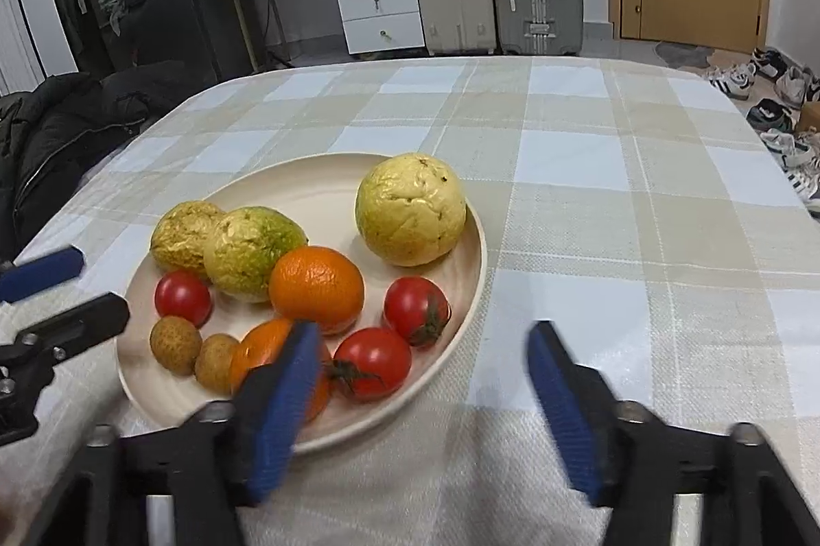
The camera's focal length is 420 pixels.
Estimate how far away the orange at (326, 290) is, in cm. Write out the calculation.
Physical size ~ 4.1 cm
Endpoints: (273, 268), (362, 306)
Size in the image = sqrt((362 - 273)**2 + (306 - 268)**2) = 97 px
Depth = focal length * physical size / size in the image = 420 * 4.1 / 97 = 17.8 cm
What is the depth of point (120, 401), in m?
0.166
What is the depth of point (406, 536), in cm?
11.7
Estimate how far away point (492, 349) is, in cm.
17.4
